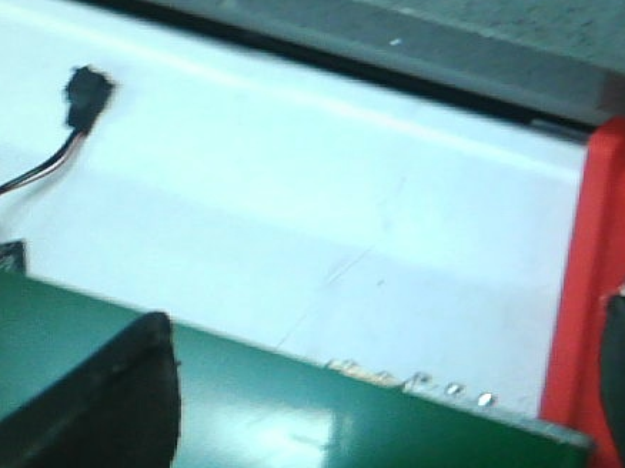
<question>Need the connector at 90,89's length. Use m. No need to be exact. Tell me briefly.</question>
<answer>The longest measurement of the connector at 90,89 is around 0.04 m.</answer>
